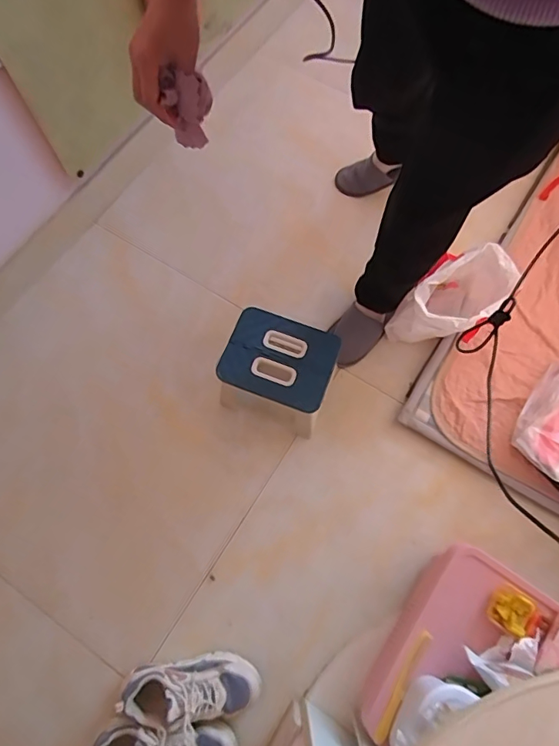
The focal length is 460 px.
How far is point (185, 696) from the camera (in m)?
0.833
